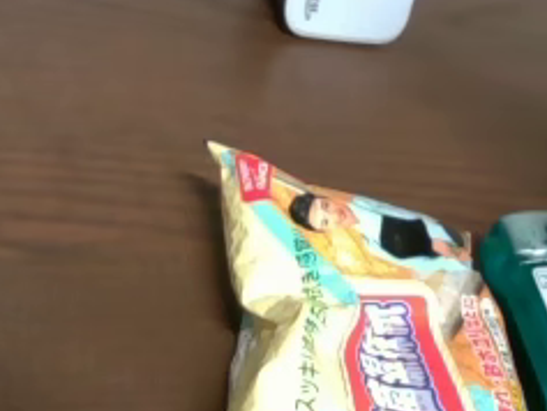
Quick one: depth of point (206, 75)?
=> Its depth is about 0.442 m.
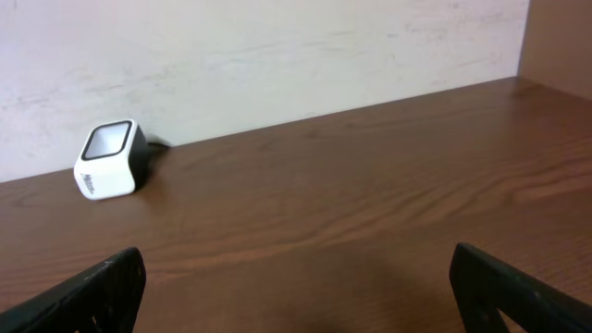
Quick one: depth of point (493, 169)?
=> Its depth is about 0.374 m.
